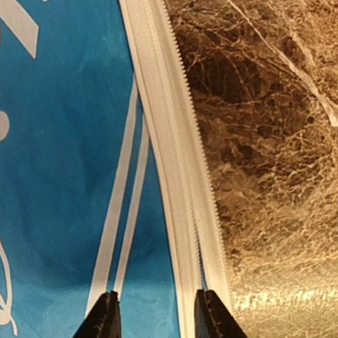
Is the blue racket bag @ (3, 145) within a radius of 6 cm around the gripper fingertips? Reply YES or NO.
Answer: NO
